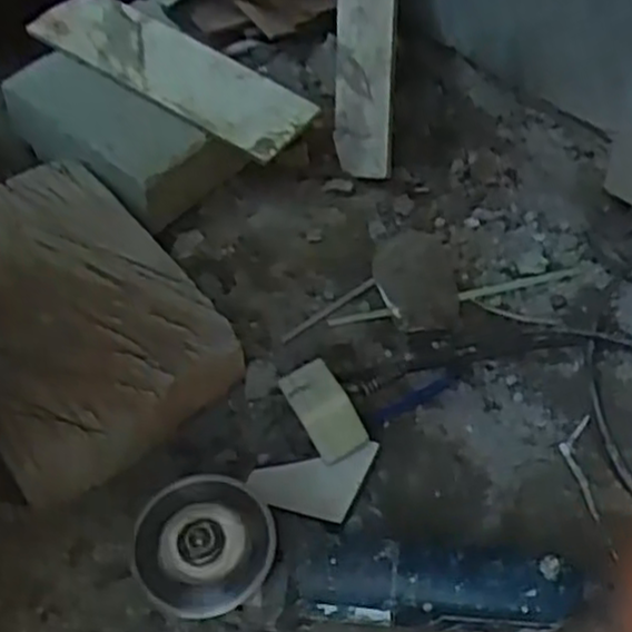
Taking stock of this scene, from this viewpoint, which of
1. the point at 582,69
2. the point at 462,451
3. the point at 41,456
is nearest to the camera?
the point at 41,456

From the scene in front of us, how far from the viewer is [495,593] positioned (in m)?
0.53

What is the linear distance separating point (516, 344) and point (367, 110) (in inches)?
11.80

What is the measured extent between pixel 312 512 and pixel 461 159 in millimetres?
441

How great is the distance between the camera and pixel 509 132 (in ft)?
2.89

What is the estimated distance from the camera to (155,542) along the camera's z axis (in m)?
0.55

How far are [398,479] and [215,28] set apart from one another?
2.151 feet

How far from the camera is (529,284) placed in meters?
0.79

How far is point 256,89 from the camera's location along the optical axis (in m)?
0.89

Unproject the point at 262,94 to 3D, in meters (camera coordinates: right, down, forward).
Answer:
(-0.055, -0.227, 0.892)

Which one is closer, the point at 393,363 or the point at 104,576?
the point at 104,576

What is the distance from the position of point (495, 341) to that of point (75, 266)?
1.228ft

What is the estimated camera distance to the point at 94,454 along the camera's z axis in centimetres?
63.3

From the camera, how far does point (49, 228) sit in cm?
78.0

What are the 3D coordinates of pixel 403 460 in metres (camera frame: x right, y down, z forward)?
(0.070, 0.116, 0.680)

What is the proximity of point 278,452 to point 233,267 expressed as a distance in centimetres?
21.1

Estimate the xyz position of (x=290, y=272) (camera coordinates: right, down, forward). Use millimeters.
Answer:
(-24, -42, 834)

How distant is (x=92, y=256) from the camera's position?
2.480 feet

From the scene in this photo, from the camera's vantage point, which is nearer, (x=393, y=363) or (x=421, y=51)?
(x=393, y=363)

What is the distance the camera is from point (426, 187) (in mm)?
903

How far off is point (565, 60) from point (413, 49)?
0.630 feet

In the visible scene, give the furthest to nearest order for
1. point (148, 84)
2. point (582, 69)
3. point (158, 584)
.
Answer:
point (148, 84) → point (582, 69) → point (158, 584)
